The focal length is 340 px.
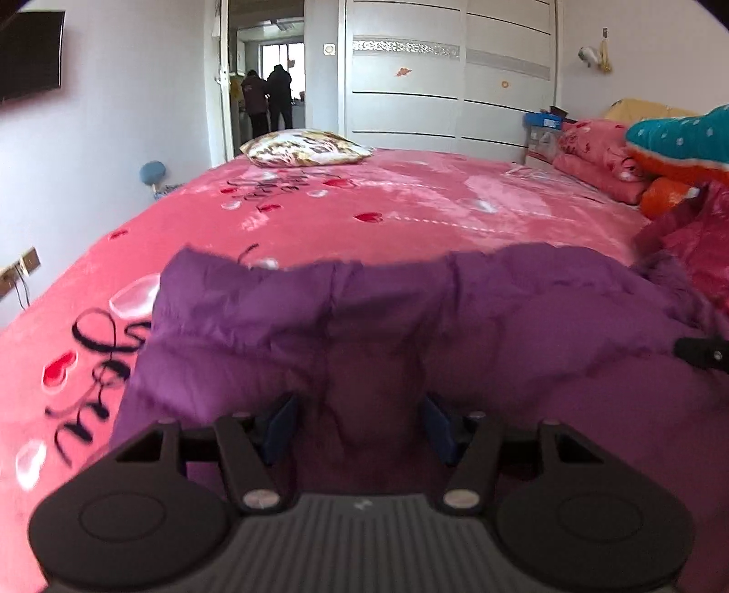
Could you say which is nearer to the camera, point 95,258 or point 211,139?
point 95,258

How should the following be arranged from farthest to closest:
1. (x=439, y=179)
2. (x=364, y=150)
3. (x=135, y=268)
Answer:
(x=364, y=150) → (x=439, y=179) → (x=135, y=268)

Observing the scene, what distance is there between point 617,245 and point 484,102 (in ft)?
6.214

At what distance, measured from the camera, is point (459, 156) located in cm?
123.5

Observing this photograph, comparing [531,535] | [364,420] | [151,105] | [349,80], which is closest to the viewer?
[531,535]

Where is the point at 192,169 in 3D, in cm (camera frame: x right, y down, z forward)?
(-124.3, -111.8, 208.0)

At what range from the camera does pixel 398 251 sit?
0.434 metres

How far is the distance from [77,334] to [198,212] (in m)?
0.368

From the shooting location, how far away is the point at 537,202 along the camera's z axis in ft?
2.307

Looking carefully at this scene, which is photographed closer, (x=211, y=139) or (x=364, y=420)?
(x=364, y=420)

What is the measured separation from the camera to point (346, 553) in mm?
47

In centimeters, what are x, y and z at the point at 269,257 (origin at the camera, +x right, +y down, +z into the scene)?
(-12.0, -8.4, 42.2)

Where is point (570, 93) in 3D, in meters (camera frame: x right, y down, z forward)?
(1.404, -1.553, 1.597)

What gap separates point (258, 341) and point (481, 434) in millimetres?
103

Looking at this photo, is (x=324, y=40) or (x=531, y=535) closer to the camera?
(x=531, y=535)

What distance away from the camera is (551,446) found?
7.7 centimetres

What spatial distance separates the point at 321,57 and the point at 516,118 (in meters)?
1.485

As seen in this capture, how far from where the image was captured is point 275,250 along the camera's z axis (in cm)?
43.8

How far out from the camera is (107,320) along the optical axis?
0.312m

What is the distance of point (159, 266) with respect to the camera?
0.410m

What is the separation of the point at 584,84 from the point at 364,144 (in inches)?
62.18

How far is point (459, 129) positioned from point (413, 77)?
475mm

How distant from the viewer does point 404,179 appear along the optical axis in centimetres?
77.1
